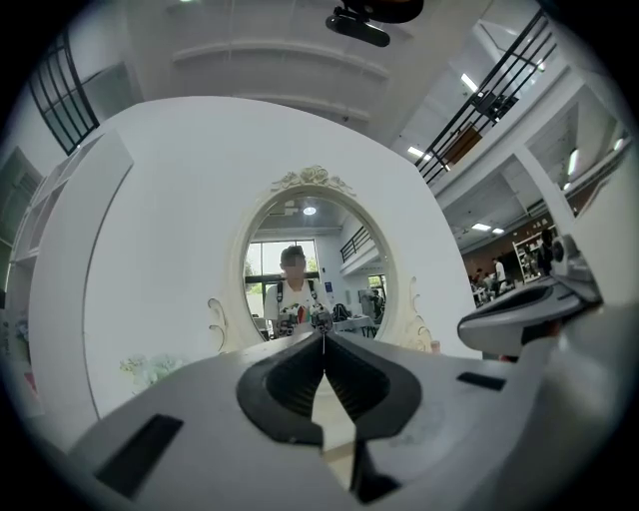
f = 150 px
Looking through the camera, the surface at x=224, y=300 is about 31.1 centimetres away.
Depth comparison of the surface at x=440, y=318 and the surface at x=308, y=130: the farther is the surface at x=308, y=130.
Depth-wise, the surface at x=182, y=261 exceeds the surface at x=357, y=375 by 25.6 centimetres.
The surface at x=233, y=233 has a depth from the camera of 37.6 centimetres.
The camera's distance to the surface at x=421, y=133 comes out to 363.7 centimetres.
